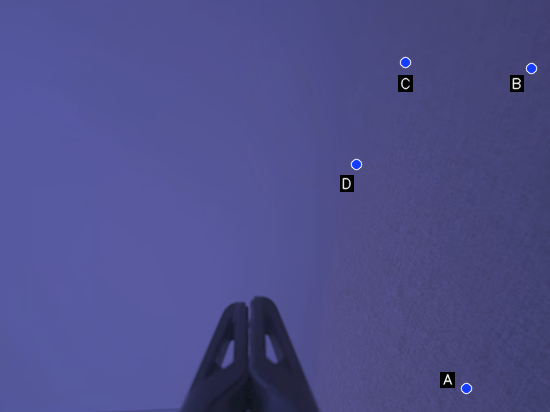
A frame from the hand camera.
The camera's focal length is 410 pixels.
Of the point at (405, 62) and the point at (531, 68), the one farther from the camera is the point at (405, 62).
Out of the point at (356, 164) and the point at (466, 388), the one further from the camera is the point at (356, 164).
